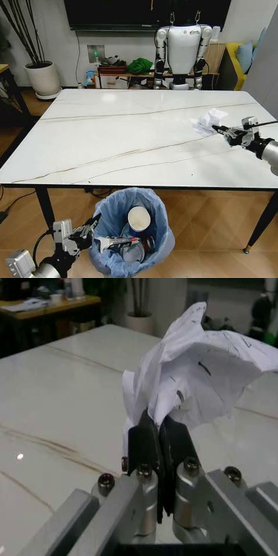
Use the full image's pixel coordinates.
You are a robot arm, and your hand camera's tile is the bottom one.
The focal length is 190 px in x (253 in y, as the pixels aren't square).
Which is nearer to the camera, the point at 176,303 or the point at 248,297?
the point at 248,297

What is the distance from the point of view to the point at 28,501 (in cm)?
29.2

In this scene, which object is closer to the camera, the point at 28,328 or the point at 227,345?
the point at 227,345

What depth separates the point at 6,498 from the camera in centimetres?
29.4

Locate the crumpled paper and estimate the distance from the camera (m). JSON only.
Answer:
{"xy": [205, 376], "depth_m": 0.134}

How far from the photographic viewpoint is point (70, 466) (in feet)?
1.121

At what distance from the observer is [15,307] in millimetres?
1379

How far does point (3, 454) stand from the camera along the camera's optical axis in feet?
1.177

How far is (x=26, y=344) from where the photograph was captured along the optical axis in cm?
133.1

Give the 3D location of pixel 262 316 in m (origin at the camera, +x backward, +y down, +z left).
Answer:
(-0.717, -0.286, -0.468)

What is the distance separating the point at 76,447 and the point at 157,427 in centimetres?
29.0

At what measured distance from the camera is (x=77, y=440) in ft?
1.279

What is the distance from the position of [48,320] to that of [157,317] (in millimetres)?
1508

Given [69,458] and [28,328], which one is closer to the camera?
[69,458]

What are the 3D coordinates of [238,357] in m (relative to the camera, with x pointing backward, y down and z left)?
(-0.125, -0.030, -0.066)

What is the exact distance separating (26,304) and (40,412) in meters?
1.348

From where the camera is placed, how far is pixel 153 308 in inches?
99.11

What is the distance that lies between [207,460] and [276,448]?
0.152m
